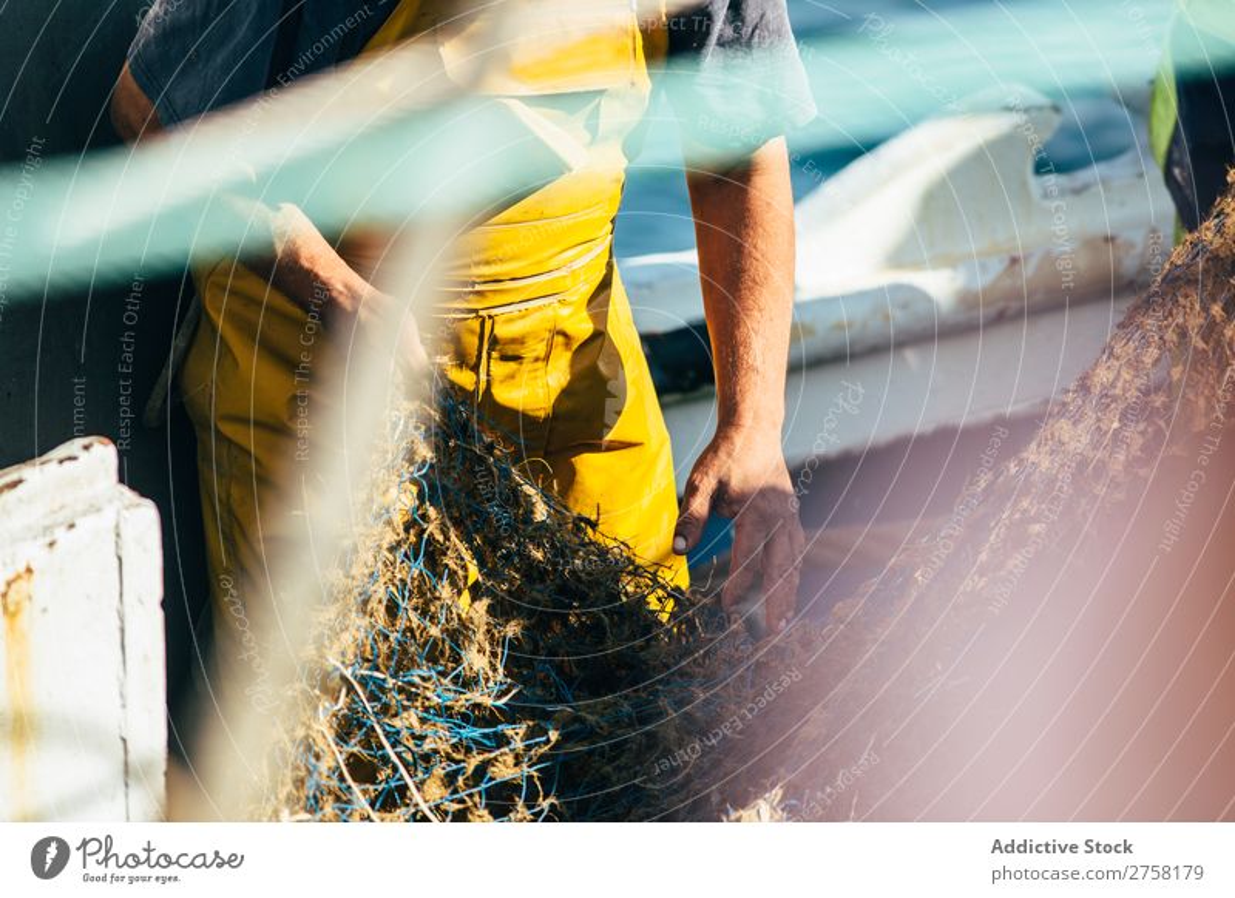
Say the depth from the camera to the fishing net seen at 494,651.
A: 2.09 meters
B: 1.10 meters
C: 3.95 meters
A
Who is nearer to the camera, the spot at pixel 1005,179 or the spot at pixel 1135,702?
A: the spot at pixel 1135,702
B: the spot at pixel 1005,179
A
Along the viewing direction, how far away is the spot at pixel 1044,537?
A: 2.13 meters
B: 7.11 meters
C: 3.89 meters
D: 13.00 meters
A
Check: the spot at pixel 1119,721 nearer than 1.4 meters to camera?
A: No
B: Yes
A
